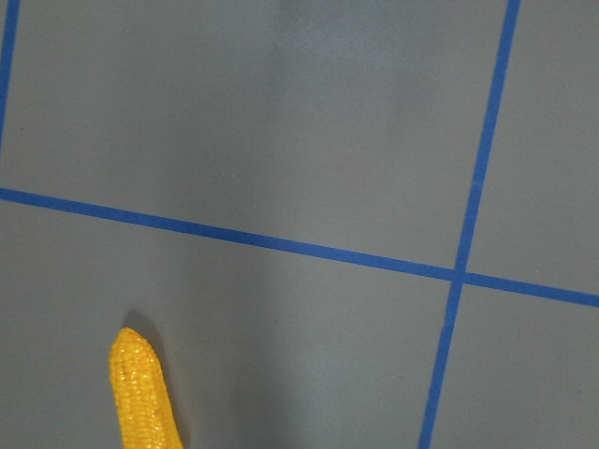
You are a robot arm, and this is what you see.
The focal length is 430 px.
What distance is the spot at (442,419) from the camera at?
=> 37.5 cm.
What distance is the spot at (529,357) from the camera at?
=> 37.0 cm.
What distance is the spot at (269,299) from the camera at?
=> 36.8 cm.
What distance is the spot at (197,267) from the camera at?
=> 36.7 cm.
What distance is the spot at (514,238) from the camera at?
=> 36.2 cm.
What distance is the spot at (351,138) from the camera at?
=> 35.6 cm.
